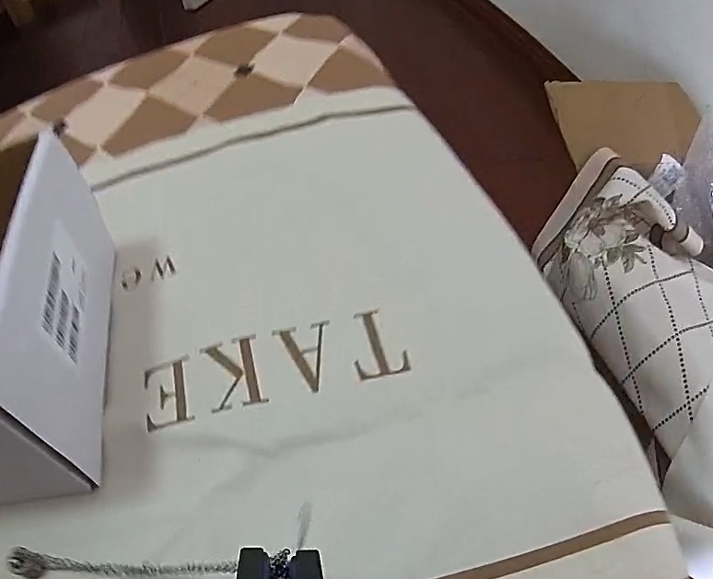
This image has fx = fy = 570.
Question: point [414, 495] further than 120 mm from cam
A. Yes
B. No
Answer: A

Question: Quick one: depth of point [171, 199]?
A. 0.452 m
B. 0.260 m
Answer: B

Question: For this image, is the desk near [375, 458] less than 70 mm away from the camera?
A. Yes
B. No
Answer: B

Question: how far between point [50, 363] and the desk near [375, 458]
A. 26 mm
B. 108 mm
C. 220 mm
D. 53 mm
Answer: B

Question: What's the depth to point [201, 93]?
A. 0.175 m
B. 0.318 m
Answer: B

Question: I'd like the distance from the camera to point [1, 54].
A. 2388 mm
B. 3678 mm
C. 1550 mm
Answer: C

